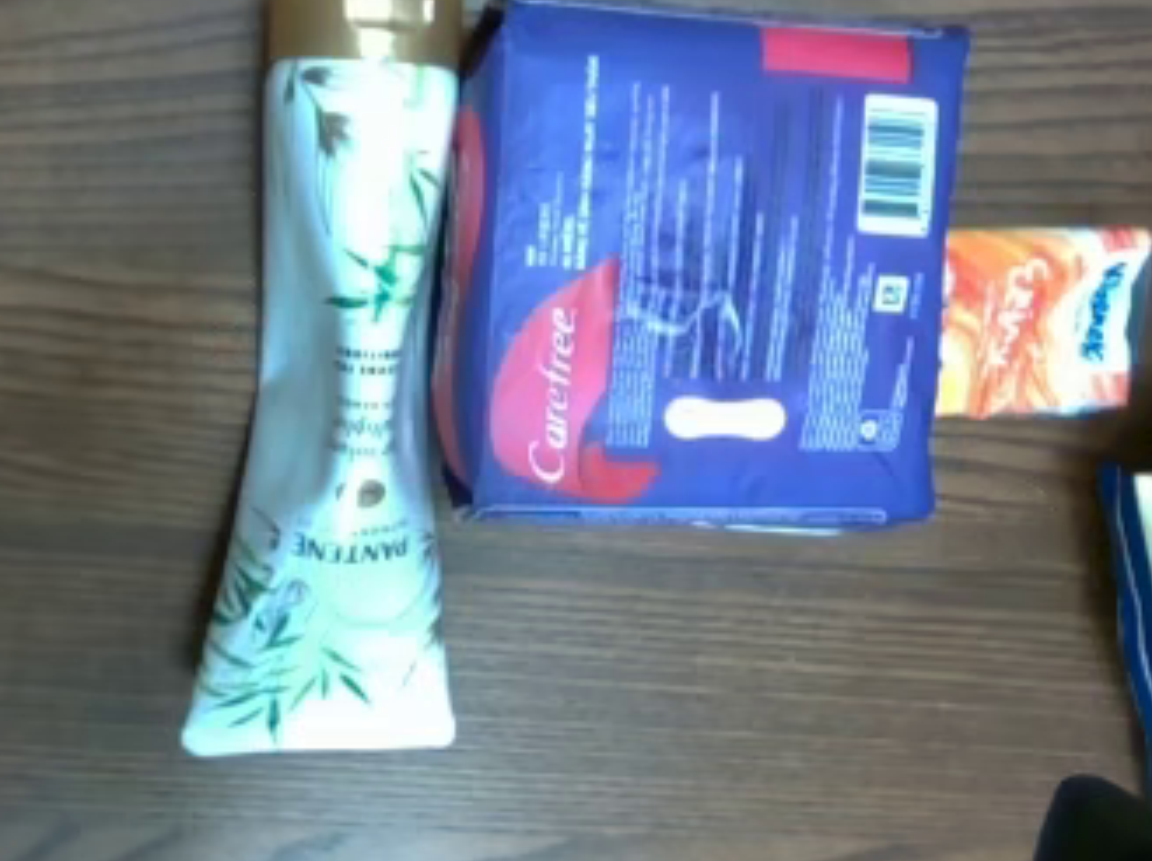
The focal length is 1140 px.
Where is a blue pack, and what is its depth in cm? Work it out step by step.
Position in the image: (684, 362)
Edge pixels: (678, 520), (714, 14)
Apparent size = √((714 - 678)² + (520 - 14)²) = 507 px
True size ≈ 12.0 cm
Distance from the camera = focal length × true size / apparent size = 1140 × 12.0 / 507 = 27.0 cm
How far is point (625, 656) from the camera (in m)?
0.341
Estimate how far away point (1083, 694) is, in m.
0.357
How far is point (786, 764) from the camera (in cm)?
35.1
